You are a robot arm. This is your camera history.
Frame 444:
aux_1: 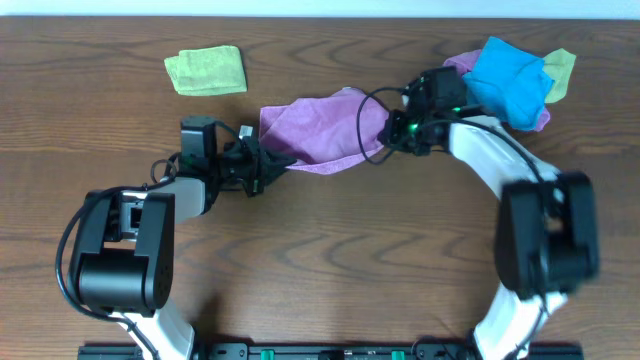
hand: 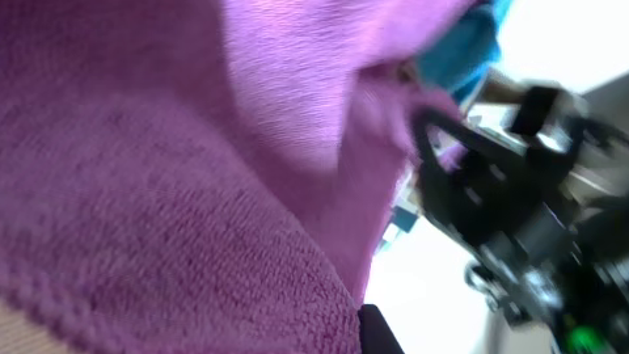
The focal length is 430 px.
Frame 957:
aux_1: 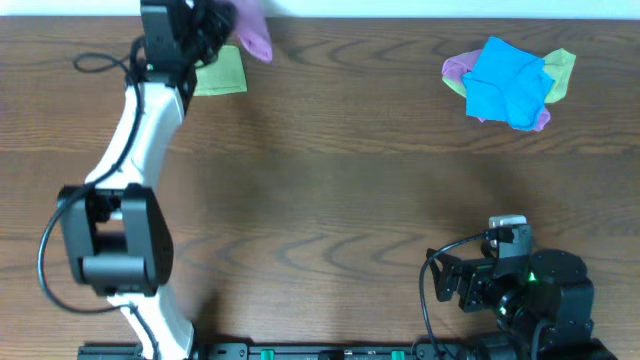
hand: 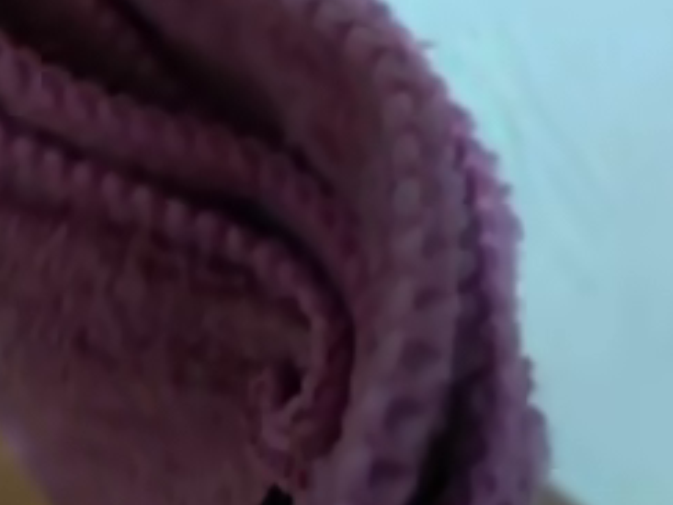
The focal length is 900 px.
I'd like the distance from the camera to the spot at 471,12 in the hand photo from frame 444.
about 42.2cm

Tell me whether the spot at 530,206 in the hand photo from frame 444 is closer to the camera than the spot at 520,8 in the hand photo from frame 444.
yes

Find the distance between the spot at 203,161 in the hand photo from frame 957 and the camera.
about 9.5cm

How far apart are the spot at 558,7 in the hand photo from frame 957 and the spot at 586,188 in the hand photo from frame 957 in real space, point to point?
about 11.0cm

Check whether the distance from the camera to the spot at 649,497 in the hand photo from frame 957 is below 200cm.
yes

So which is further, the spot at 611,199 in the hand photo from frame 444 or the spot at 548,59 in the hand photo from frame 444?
the spot at 548,59 in the hand photo from frame 444

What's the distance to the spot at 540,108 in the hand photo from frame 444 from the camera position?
about 28.3cm

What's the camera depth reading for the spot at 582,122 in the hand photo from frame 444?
about 27.1cm

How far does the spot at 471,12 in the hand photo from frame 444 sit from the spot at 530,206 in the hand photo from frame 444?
about 25.8cm

